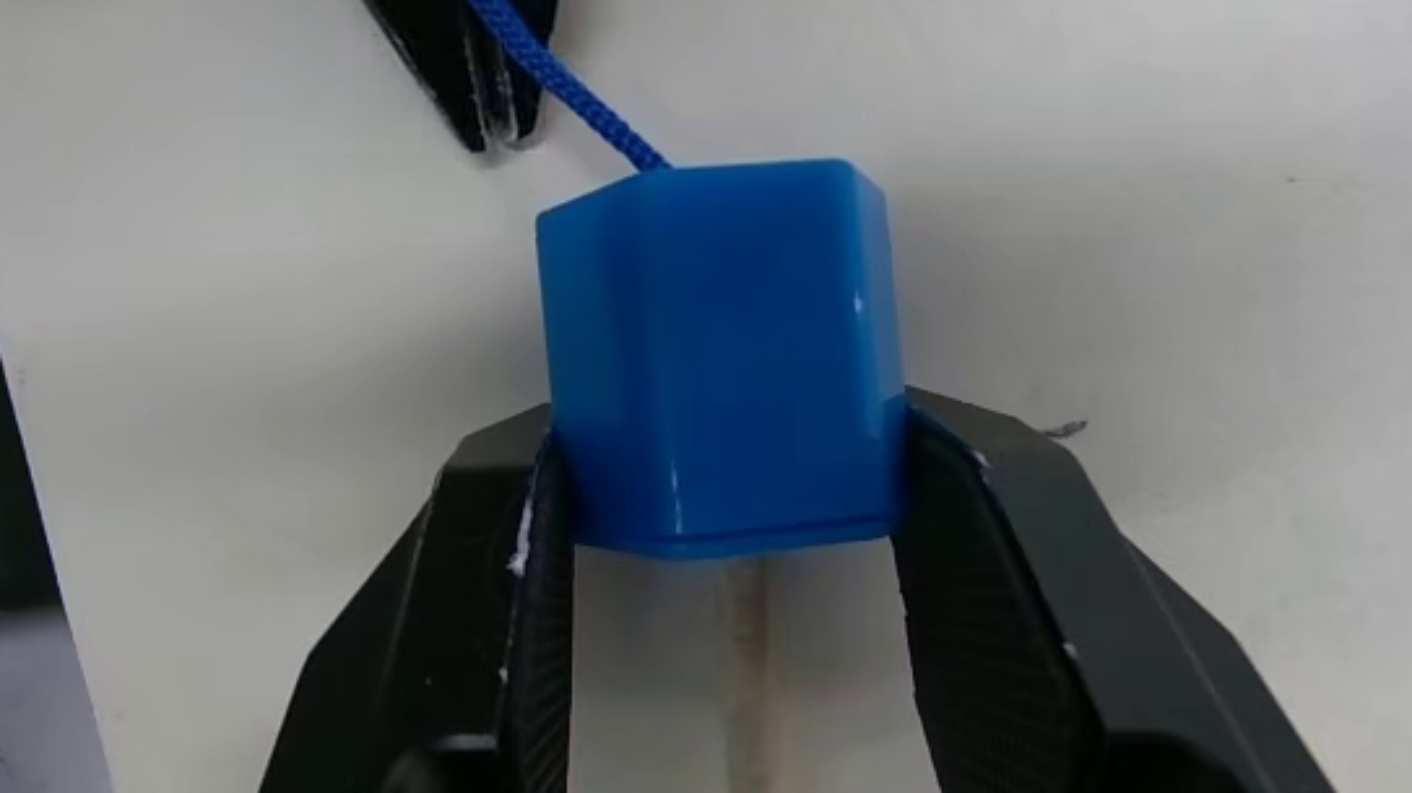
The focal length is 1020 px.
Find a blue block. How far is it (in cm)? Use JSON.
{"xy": [719, 297], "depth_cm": 8.2}
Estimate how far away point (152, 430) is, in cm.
10.5
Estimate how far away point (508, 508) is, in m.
0.07
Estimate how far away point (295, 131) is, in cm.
10.8
